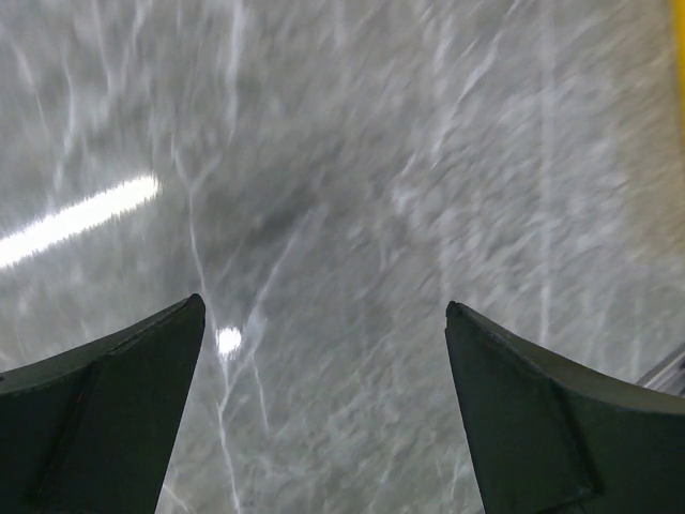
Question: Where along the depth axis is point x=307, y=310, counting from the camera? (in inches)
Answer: 11.7 inches

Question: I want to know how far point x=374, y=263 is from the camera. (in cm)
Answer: 31.0 centimeters

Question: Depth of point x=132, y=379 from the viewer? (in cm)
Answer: 9.9 centimeters

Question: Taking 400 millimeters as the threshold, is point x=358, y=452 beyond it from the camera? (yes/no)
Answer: No

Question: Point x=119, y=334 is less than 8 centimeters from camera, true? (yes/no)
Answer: No

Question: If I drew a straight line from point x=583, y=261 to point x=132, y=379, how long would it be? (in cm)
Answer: 39.9 centimeters

